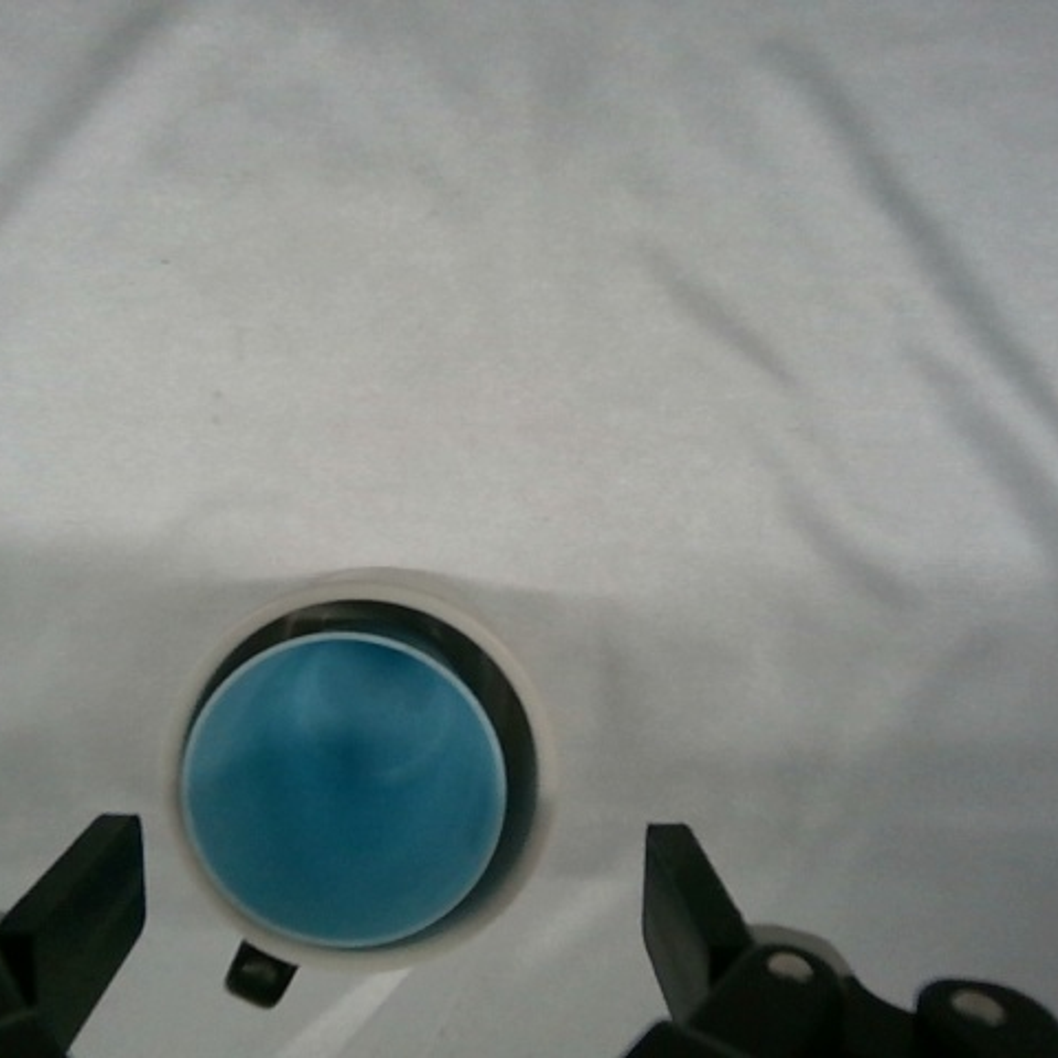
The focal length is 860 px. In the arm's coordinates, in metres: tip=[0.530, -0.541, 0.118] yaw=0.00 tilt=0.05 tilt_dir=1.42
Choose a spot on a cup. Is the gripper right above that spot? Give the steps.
Cup: at (347, 869)
Where the gripper would land: (414, 732)
Gap right in the picture ~ -0.015 m
Gap up in the picture ~ -0.020 m
Picture right, in the arm's axes = (cos(yaw), sin(yaw)) = (cos(0.00), sin(0.00)) = (1.000, 0.000)
Picture up, in the arm's axes = (-sin(yaw), cos(yaw)) = (0.000, 1.000)
Move = gap right * picture right + gap up * picture up = -0.015 * (1.000, 0.000) + (-0.020) * (0.000, 1.000) = (-0.015, -0.020) m
New position = tip + move = (0.530, -0.541) + (-0.015, -0.020) = (0.515, -0.561) m
Length of the move = sqrt((-0.015)**2 + (-0.020)**2) = 0.025 m
Lined up (within 0.02 m)? 0.025 >= 0.02, so no
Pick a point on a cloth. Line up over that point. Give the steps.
Cloth: at (704, 329)
Where the gripper would land: (414, 732)
Gap right in the picture ~ 0.097 m
Gap up in the picture ~ 0.124 m
Picture right, in the arm's axes = (cos(yaw), sin(yaw)) = (cos(0.00), sin(0.00)) = (1.000, 0.000)
Picture up, in the arm's axes = (-sin(yaw), cos(yaw)) = (0.000, 1.000)
Move = gap right * picture right + gap up * picture up = 0.097 * (1.000, 0.000) + 0.124 * (0.000, 1.000) = (0.097, 0.124) m
New position = tip + move = (0.530, -0.541) + (0.097, 0.124) = (0.627, -0.417) m
Length of the move = sqrt(0.097**2 + 0.124**2) = 0.157 m
Lined up already (within 0.02 m)? 0.157 >= 0.02, so no
